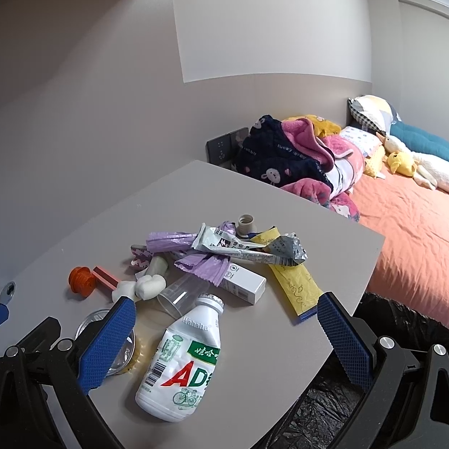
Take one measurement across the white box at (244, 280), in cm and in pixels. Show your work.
Real span: about 3.5 cm
Edge pixels: (237, 296), (250, 270)
Span in the image = sqrt((250 - 237)^2 + (296 - 270)^2) = 29 px
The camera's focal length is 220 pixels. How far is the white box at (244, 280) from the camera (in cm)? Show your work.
Depth = focal length * real span / span in the image = 220 * 3.5 / 29 = 26.6 cm
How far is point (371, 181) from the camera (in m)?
0.947
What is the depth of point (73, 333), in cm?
23.5
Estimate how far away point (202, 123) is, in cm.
53.8
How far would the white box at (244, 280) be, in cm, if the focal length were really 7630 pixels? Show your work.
Depth = focal length * real span / span in the image = 7630 * 3.5 / 29 = 920.9 cm
